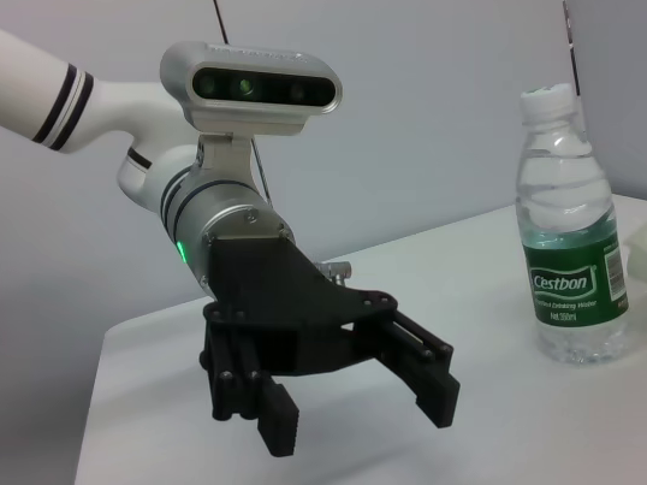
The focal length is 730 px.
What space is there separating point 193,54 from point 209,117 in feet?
0.111

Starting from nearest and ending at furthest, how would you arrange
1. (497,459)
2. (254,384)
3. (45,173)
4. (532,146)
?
(254,384) → (497,459) → (532,146) → (45,173)

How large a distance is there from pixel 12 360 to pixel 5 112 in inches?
17.72

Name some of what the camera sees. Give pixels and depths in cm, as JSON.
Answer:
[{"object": "bottle", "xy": [570, 246], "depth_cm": 44.6}]

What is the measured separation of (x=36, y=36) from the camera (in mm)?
779

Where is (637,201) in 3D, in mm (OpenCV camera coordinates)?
(350, -46, 805)

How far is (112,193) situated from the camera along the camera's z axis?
82.5 cm

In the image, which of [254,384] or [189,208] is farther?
[189,208]

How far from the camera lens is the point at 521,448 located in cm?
39.9

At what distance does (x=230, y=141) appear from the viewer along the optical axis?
0.416 meters

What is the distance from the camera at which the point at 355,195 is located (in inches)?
34.63

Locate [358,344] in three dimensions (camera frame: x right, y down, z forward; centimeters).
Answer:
(1.6, 4.6, 32.4)

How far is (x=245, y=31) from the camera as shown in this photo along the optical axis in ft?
2.686

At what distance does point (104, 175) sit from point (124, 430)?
1.174 feet

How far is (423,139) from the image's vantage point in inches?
34.63

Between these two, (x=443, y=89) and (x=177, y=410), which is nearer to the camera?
(x=177, y=410)

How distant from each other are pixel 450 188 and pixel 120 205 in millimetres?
392

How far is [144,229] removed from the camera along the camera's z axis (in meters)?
0.839
